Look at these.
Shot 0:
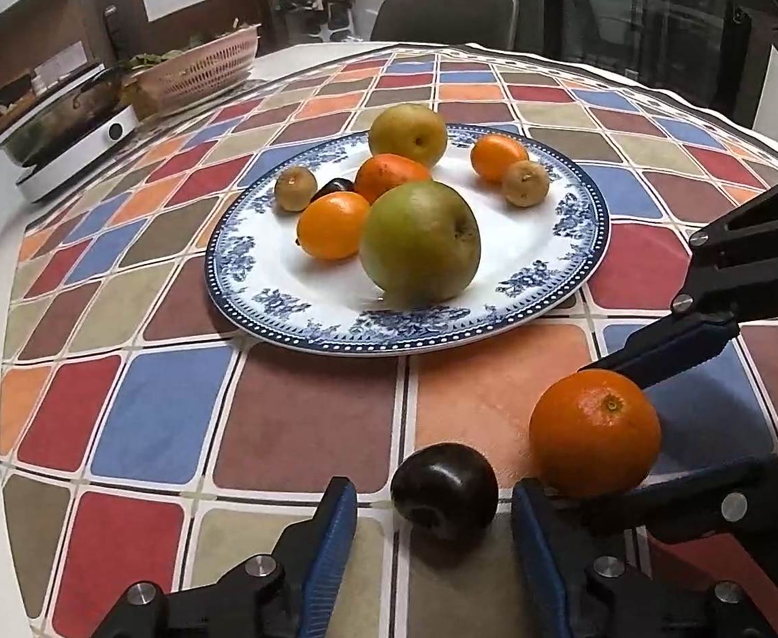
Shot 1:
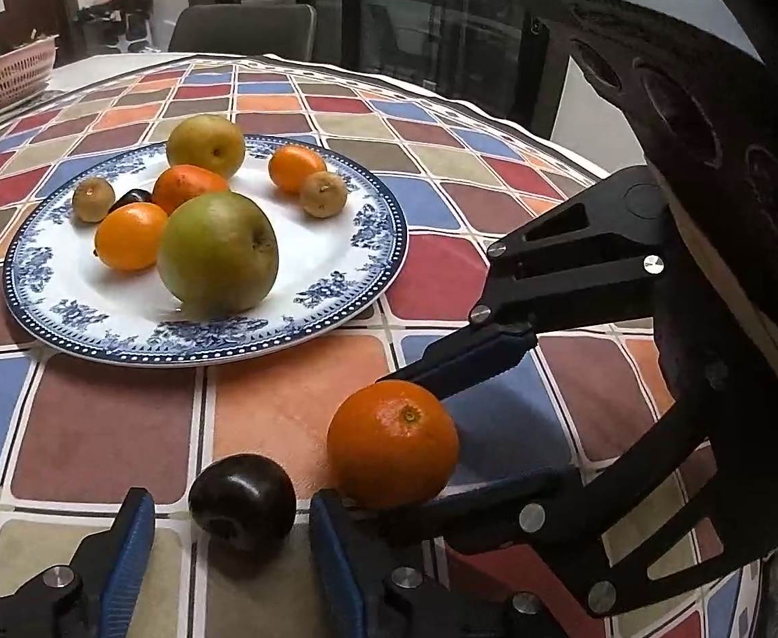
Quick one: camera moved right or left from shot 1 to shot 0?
left
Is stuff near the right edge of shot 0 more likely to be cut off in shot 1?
no
